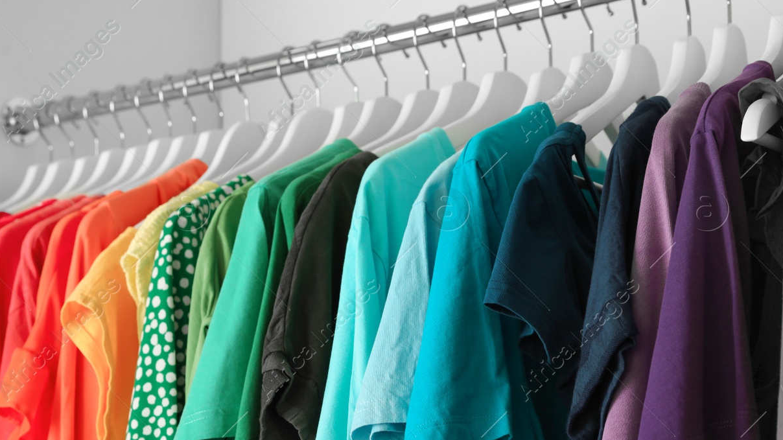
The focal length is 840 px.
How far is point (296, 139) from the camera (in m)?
1.322
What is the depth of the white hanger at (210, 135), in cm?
143.8
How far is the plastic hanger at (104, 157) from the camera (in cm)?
153.1
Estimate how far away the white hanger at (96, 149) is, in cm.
155.0
